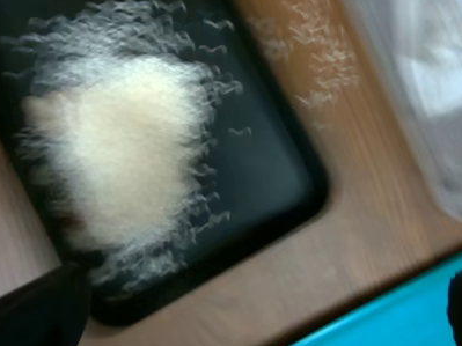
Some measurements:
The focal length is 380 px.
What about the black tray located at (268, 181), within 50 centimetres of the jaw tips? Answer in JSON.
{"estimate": true}
